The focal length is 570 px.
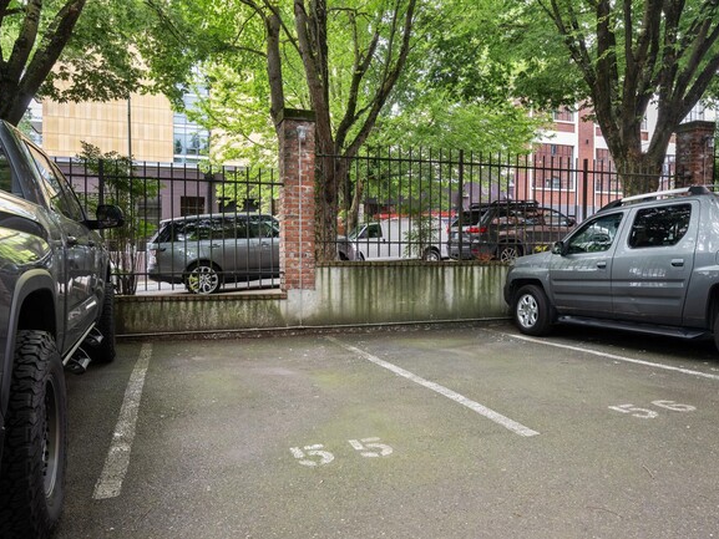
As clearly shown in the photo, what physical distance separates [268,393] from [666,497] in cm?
318

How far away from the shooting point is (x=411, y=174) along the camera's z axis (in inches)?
361

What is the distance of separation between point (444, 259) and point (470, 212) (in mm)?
944

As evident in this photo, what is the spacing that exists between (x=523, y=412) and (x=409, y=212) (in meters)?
5.37

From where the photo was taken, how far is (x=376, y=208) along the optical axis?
971cm

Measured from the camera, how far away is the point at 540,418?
4.25 meters

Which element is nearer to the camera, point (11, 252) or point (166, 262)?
point (11, 252)

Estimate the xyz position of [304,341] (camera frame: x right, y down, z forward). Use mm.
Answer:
(-756, 997, 7826)

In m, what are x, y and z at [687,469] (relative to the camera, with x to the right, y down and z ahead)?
(1.88, 1.15, 3.28)

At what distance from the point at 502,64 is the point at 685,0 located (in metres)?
3.56

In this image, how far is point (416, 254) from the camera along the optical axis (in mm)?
9828

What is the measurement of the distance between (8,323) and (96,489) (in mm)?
1539

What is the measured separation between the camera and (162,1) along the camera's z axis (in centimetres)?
1096

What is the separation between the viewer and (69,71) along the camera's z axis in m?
12.2

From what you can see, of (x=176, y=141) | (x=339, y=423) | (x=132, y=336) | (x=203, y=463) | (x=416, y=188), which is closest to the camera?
(x=203, y=463)

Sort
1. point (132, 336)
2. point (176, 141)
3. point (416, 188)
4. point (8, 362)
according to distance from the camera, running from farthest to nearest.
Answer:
point (176, 141) → point (416, 188) → point (132, 336) → point (8, 362)

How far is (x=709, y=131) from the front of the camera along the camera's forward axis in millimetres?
11029

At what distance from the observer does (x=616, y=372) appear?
5.80m

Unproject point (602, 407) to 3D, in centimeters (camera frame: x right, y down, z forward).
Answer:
(194, 110, 454)

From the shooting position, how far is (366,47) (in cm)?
1414

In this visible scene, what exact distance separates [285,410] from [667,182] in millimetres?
9702

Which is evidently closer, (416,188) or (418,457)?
(418,457)

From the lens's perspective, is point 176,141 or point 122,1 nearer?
point 122,1
